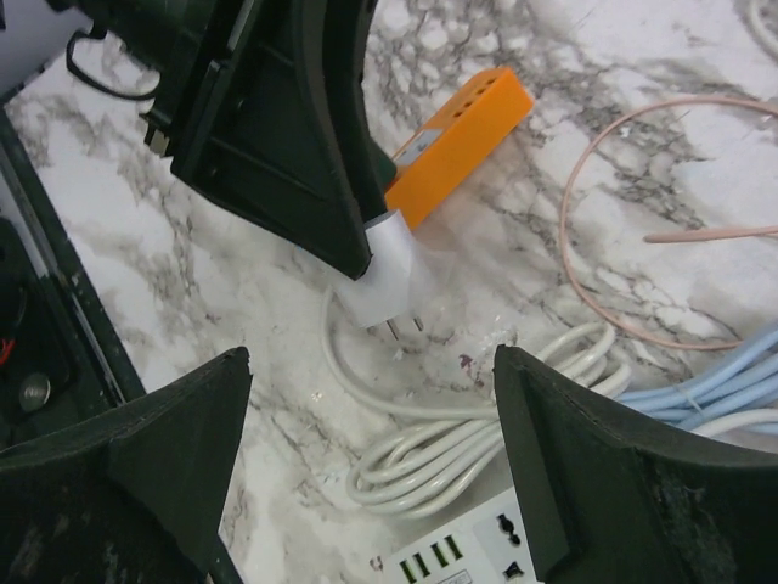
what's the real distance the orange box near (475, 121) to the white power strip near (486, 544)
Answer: 25.1 cm
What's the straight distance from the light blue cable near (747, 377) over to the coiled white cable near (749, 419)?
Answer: 2.2 cm
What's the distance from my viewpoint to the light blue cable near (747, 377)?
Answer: 24.8 cm
